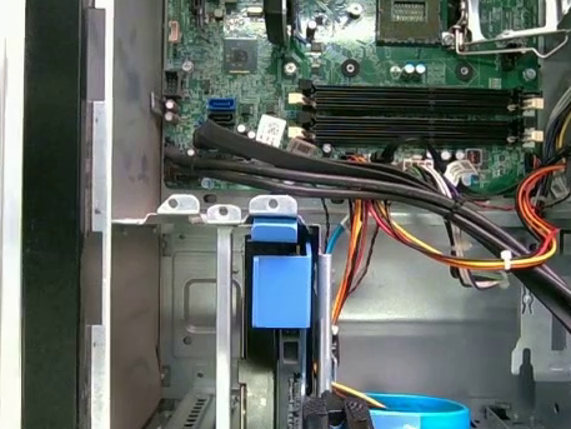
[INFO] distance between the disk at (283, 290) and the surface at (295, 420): 5 centimeters
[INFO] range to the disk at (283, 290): 18 centimeters
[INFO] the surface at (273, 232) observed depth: 18 centimeters
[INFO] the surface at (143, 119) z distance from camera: 29 centimeters
